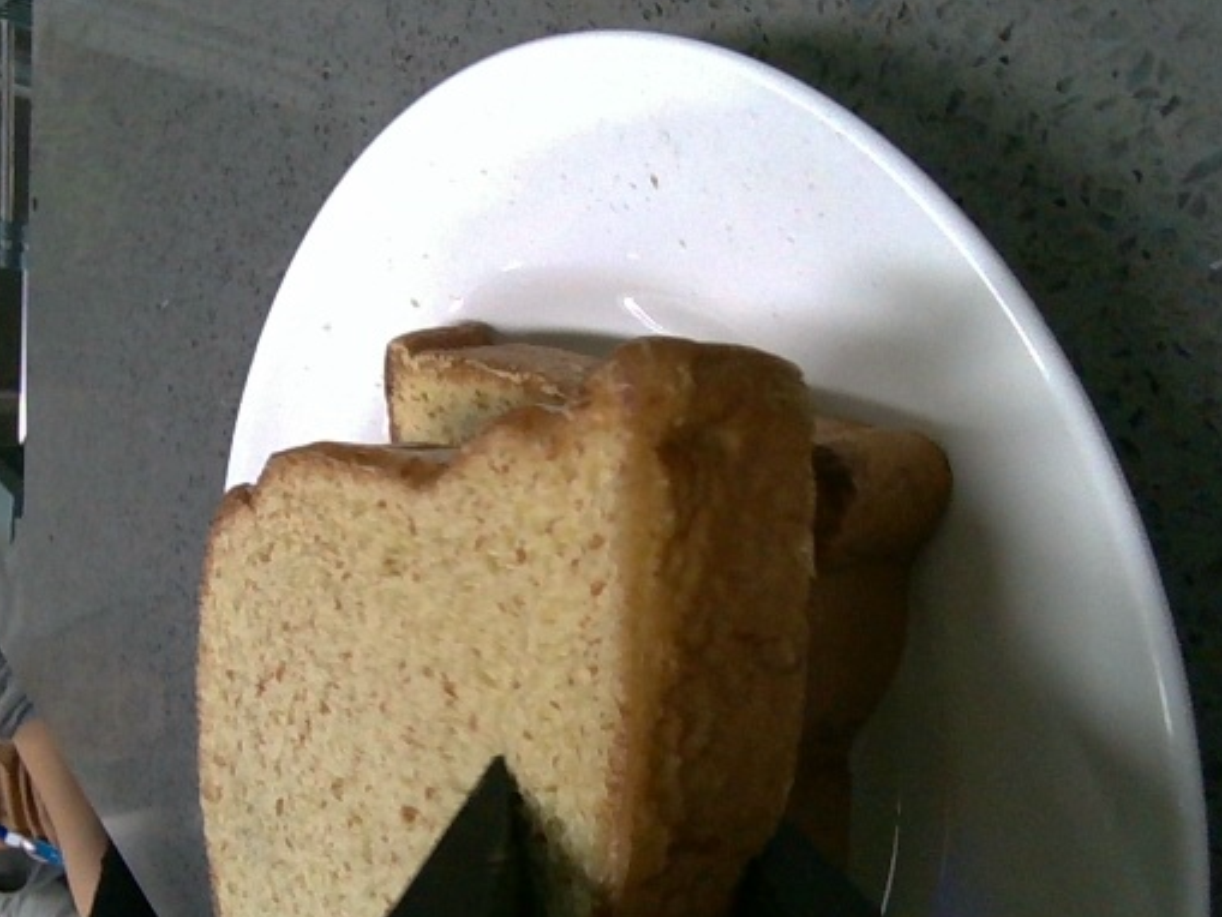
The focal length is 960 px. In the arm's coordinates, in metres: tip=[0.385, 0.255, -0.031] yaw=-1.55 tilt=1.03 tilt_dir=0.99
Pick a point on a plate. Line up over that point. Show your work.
Plate: pixel (594, 186)
Where the gripper would land: (831, 739)
Error right in the image ≈ -0.033 m
Error up in the image ≈ 0.080 m
Image right, in the arm's axes = (cos(yaw), sin(yaw)) = (cos(-1.55), sin(-1.55)) = (0.021, -1.000)
Image up, in the arm's axes = (-sin(yaw), cos(yaw)) = (1.000, 0.021)
Move = error right × image right + error up × image up = -0.033 × (0.021, -1.000) + 0.080 × (1.000, 0.021) = (0.079, 0.035) m
Goal = tip + move = (0.385, 0.255) + (0.079, 0.035) = (0.464, 0.290) m
Distance to move = √(0.079² + 0.035²) = 0.086 m
Lined up to begin with (within 0.02 m)? 0.086 ≥ 0.02, so no
